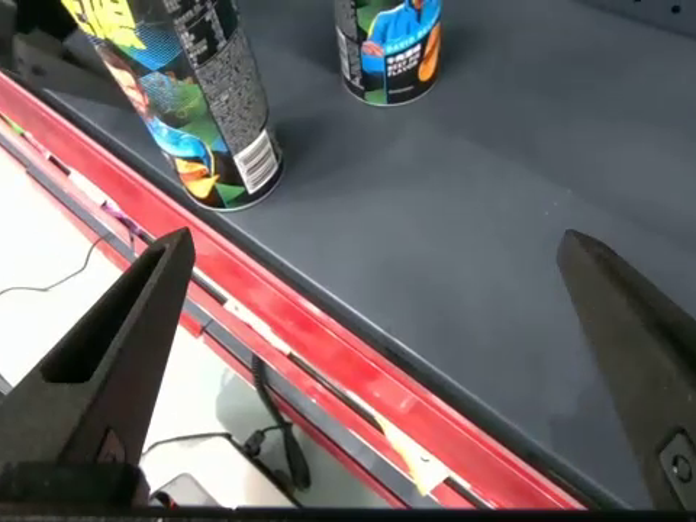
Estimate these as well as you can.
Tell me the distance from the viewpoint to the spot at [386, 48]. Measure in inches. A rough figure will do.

11

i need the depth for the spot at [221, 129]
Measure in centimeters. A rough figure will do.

22

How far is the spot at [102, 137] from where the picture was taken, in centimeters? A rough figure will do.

33

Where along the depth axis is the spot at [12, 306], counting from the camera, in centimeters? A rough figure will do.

140

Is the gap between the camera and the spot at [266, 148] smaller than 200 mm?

nope

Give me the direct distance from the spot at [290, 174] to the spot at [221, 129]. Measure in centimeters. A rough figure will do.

8

